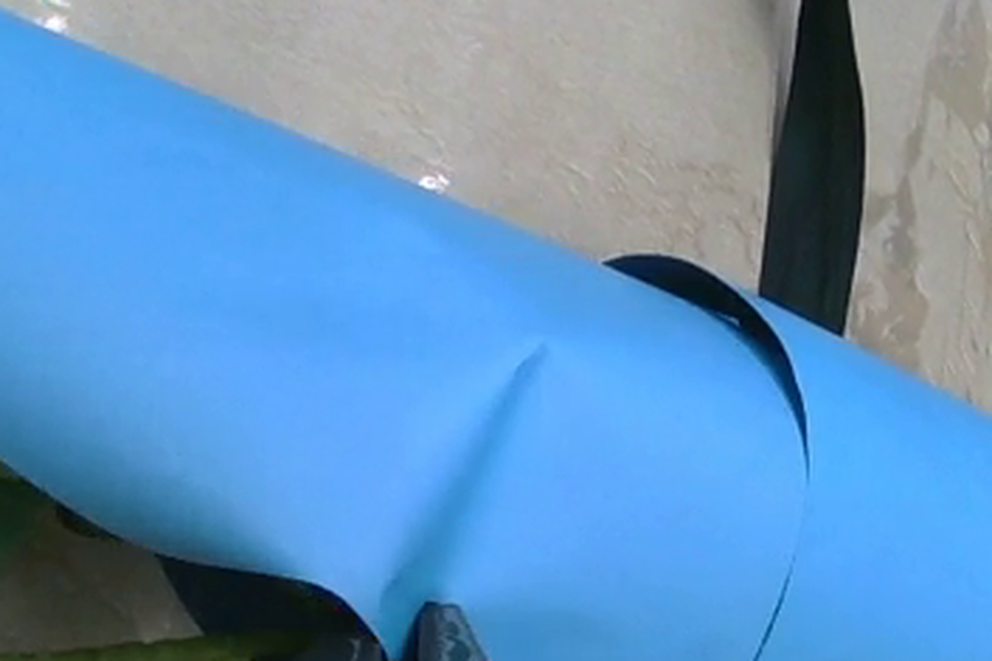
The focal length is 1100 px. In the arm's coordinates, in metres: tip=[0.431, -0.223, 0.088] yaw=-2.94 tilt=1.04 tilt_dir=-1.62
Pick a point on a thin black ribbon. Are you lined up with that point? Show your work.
Thin black ribbon: pixel (819, 158)
Where the gripper would land if lowered straight down: (274, 617)
Gap right in the image ≈ 0.140 m
Gap up in the image ≈ 0.117 m
Image right, in the arm's axes = (cos(yaw), sin(yaw)) = (cos(-2.94), sin(-2.94)) = (-0.980, -0.200)
Image up, in the arm's axes = (-sin(yaw), cos(yaw)) = (0.200, -0.980)
Move = gap right × image right + gap up × image up = 0.140 × (-0.980, -0.200) + 0.117 × (0.200, -0.980) = (-0.114, -0.143) m
Target = tip + move = (0.431, -0.223) + (-0.114, -0.143) = (0.317, -0.366) m
Distance to move = √((-0.114)² + (-0.143)²) = 0.183 m
Lined up (within 0.02 m)? 0.183 ≥ 0.02, so no
